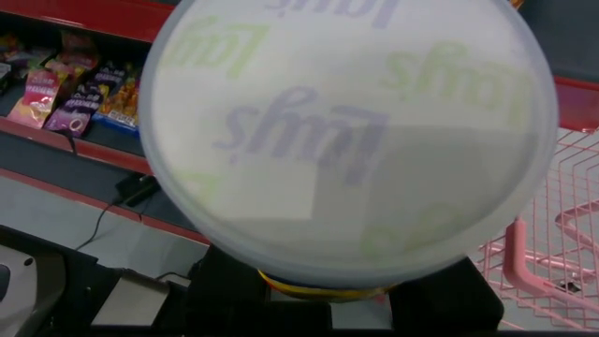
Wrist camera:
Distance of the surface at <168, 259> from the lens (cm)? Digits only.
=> 111.3
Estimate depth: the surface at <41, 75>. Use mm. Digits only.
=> 829
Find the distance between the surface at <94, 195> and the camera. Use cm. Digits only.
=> 116.5
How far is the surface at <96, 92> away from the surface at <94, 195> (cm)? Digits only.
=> 53.1
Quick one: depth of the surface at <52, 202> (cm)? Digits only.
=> 123.7
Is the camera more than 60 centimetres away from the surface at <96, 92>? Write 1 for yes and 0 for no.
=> 1
